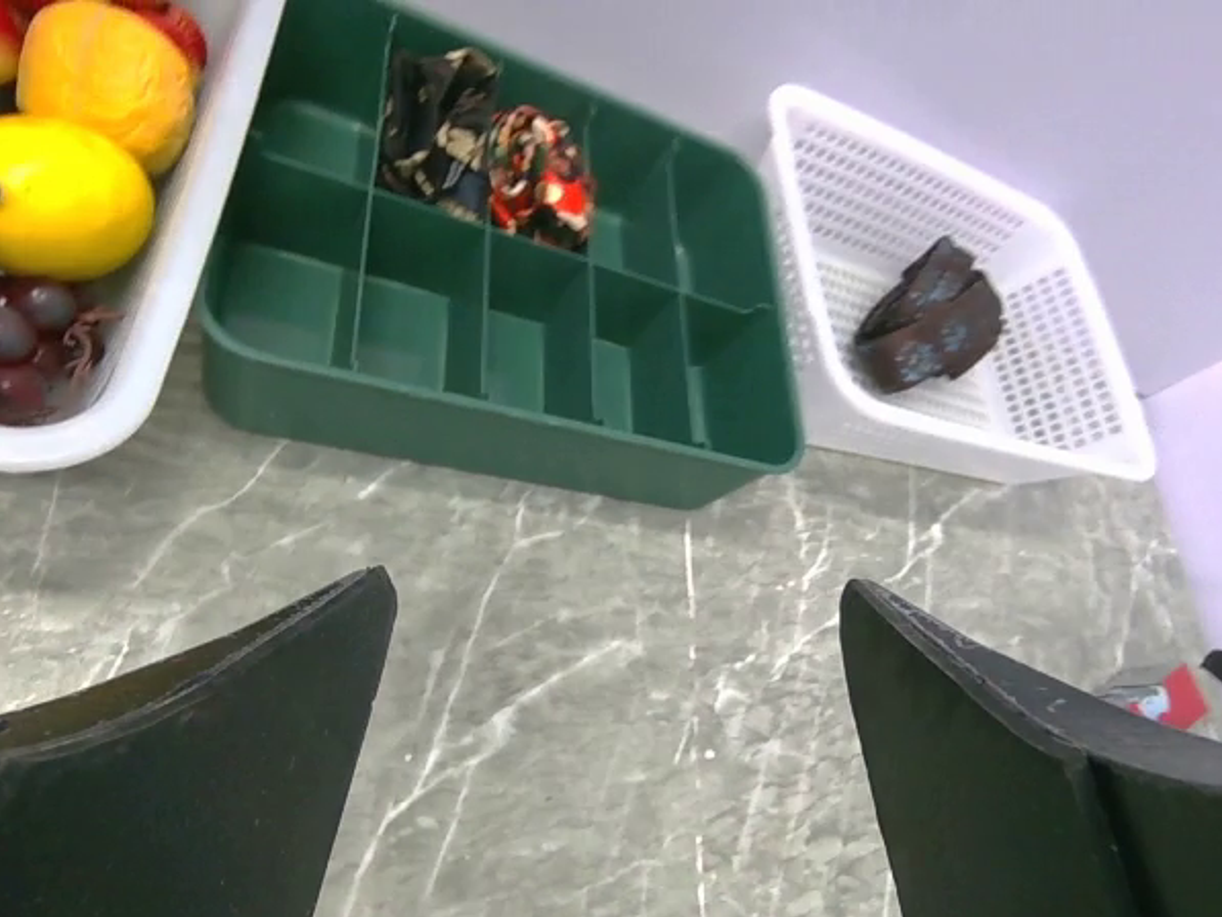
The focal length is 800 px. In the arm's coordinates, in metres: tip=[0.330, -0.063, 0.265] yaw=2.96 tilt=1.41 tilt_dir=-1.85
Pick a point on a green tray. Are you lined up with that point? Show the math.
Green tray: pixel (504, 441)
Where the gripper would land if lowered vertically: (330, 781)
Gap right in the picture: about 0.041 m
Gap up in the picture: about 0.154 m
Picture right, in the arm's axes = (cos(yaw), sin(yaw)) = (cos(2.96), sin(2.96)) = (-0.984, 0.181)
Picture up, in the arm's axes = (-sin(yaw), cos(yaw)) = (-0.181, -0.984)
Move = gap right * picture right + gap up * picture up = 0.041 * (-0.984, 0.181) + 0.154 * (-0.181, -0.984) = (-0.068, -0.144) m
Goal = tip + move = (0.330, -0.063) + (-0.068, -0.144) = (0.262, -0.207) m
Distance to move = sqrt((-0.068)^2 + (-0.144)^2) = 0.159 m
Lined up (within 0.02 m)? 0.159 >= 0.02, so no
